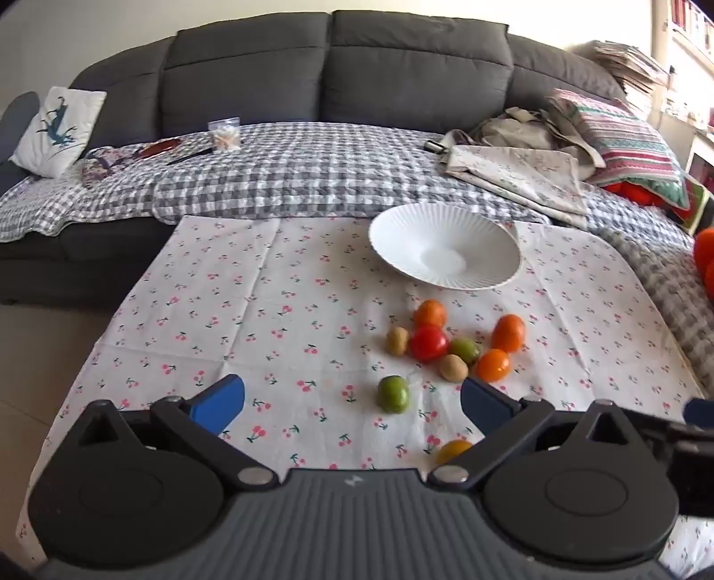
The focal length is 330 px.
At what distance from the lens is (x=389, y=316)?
1.254ft

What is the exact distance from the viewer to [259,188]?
0.542 m

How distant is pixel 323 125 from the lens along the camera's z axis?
869 mm

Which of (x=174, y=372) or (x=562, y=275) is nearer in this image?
(x=174, y=372)

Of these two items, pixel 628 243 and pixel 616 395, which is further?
pixel 628 243

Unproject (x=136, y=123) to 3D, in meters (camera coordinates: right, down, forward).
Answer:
(-0.776, -0.636, 0.885)

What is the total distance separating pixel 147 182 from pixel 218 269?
0.338m

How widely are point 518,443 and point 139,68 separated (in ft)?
4.693

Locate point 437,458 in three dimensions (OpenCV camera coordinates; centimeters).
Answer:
(7.1, 13.3, 24.9)

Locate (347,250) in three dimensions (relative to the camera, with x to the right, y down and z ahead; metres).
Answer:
(-0.007, -0.072, 0.482)

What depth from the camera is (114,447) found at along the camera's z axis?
5.8cm

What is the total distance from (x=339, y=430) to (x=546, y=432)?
0.223m

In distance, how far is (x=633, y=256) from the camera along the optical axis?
0.430 metres

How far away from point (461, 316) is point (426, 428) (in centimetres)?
15.7

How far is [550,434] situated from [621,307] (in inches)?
18.17

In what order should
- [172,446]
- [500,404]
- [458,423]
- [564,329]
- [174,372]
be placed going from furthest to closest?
[564,329] → [174,372] → [458,423] → [500,404] → [172,446]

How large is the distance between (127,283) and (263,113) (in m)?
0.652

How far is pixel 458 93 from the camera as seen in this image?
82.4cm

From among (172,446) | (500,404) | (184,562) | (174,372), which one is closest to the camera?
(184,562)

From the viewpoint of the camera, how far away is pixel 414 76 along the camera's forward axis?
2.698ft

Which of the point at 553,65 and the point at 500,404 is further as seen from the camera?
the point at 553,65

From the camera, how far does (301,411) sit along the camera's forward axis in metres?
0.291

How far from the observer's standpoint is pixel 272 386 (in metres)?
0.309
